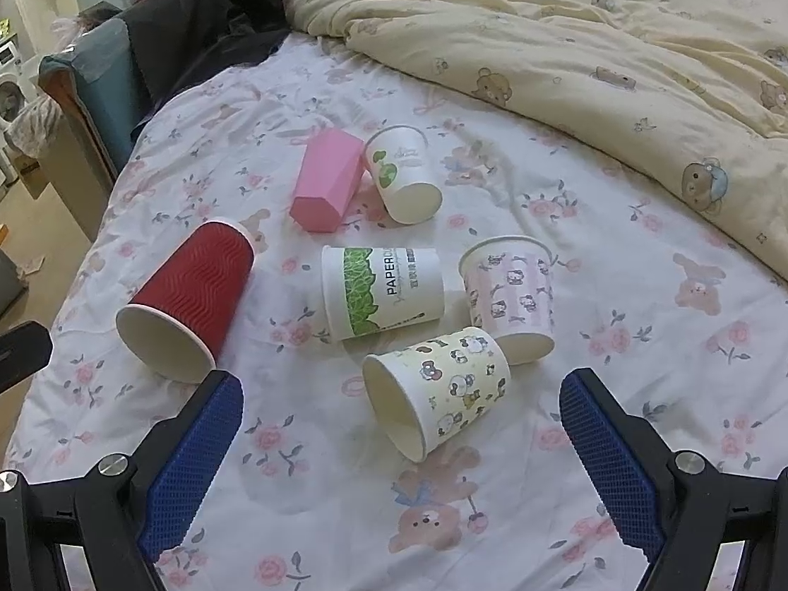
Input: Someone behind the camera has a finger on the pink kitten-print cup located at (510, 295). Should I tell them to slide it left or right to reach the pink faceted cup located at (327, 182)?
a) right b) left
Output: b)
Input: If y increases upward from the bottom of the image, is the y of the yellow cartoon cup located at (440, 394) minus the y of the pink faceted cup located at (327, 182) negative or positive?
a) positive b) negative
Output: b)
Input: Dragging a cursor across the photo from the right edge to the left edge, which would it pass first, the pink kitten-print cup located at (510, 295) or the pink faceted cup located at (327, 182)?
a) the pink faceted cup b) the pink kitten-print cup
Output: b)
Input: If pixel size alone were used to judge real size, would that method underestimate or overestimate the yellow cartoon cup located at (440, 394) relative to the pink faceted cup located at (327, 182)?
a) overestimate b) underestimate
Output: a)
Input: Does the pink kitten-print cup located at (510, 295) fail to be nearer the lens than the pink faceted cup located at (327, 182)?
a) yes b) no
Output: b)
